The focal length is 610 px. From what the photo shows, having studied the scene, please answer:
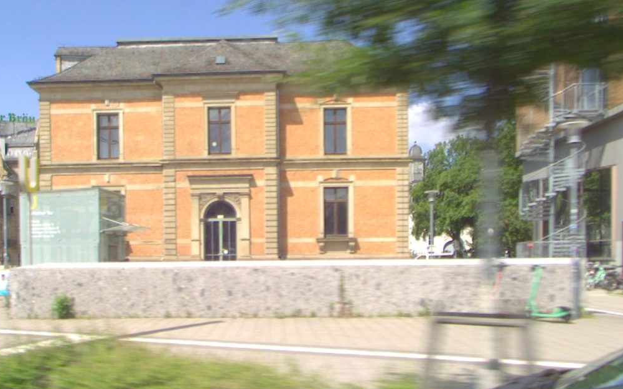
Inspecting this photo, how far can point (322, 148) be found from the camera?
1320 inches

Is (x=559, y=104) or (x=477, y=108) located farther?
(x=559, y=104)

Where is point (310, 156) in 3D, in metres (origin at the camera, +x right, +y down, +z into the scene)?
(-0.17, -1.93, 33.41)

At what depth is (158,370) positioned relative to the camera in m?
5.45

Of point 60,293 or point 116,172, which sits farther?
point 116,172

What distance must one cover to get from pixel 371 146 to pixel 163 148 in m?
11.2

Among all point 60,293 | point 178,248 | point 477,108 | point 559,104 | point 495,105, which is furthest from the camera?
point 178,248

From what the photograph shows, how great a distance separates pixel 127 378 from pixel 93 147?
29628mm

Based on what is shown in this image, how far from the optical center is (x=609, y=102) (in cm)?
494

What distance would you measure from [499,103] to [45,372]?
5.20m

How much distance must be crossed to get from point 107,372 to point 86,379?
0.27 meters

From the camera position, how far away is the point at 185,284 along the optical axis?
1517 centimetres

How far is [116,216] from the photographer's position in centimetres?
2505

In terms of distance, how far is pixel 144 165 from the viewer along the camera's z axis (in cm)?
3271

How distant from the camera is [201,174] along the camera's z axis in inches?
1271

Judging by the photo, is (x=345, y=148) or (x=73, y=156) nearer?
(x=73, y=156)

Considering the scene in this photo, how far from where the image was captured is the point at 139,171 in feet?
108

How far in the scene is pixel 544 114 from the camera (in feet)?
17.6

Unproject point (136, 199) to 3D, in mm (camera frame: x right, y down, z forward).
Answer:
(-9554, 189, 32628)

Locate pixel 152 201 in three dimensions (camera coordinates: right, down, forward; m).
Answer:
(-8.71, 0.32, 32.70)

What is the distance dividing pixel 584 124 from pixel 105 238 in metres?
17.1

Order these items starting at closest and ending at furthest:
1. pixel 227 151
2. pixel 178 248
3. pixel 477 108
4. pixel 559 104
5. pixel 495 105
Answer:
pixel 495 105
pixel 477 108
pixel 559 104
pixel 178 248
pixel 227 151

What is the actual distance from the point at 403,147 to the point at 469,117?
1156 inches
